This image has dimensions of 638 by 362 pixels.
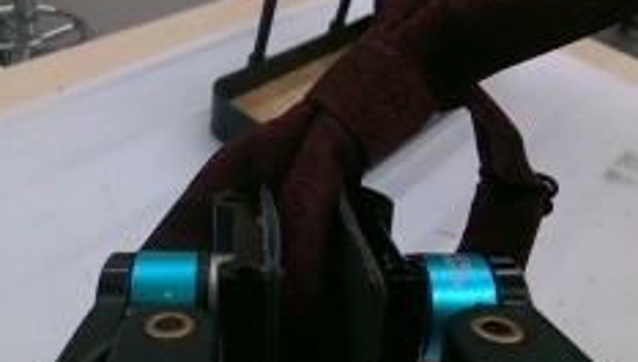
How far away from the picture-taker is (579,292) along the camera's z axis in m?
0.34

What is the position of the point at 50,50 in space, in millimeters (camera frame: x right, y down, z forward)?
(-640, -311, 1359)

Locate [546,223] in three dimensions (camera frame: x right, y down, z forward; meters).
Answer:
(0.134, 0.026, 0.374)

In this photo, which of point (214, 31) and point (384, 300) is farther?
point (214, 31)

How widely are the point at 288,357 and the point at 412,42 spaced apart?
2.14 inches

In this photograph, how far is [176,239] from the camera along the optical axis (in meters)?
0.10

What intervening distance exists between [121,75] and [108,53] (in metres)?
0.07

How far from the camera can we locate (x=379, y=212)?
0.10 meters

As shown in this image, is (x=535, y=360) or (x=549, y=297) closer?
(x=535, y=360)

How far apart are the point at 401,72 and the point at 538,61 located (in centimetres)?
48.5

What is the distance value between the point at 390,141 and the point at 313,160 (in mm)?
13

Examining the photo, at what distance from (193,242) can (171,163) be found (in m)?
0.25

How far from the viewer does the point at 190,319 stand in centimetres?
6.9

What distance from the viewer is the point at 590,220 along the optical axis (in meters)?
0.39

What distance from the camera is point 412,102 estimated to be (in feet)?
0.33

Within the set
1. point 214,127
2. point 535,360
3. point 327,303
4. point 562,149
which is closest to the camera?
point 535,360

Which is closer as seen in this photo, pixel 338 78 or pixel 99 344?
pixel 99 344

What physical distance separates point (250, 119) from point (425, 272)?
26.6 cm

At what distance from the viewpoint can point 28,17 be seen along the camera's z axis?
1283 mm

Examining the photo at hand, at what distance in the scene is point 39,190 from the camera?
29.8 centimetres

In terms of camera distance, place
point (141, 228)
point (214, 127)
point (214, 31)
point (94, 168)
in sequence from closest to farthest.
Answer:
point (141, 228)
point (94, 168)
point (214, 127)
point (214, 31)

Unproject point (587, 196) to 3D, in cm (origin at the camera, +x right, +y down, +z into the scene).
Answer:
(17.0, 1.0, 40.6)

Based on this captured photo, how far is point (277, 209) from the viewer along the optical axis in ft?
0.33
